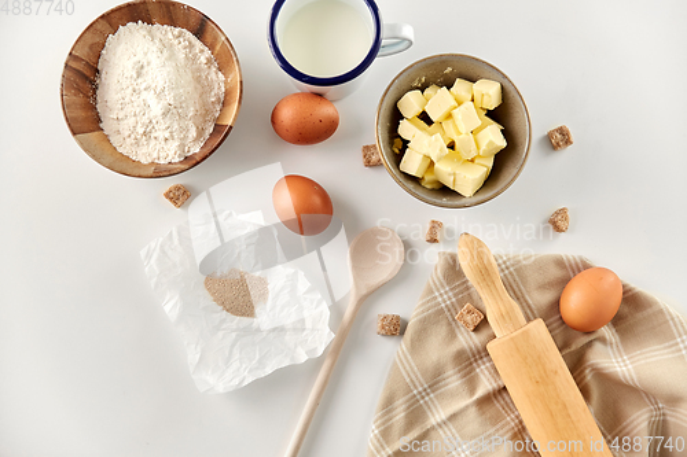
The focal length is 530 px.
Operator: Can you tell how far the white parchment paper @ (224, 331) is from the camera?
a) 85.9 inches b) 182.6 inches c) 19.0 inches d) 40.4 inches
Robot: c
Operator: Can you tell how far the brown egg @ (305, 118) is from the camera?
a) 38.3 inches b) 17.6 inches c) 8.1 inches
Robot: b
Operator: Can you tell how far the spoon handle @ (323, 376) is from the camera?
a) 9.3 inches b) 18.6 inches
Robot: b
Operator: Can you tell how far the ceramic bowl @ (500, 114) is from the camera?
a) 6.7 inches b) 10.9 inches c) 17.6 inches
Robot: c
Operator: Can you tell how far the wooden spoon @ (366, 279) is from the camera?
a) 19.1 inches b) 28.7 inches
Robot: a
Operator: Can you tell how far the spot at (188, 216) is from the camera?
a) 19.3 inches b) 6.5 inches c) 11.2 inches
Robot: a
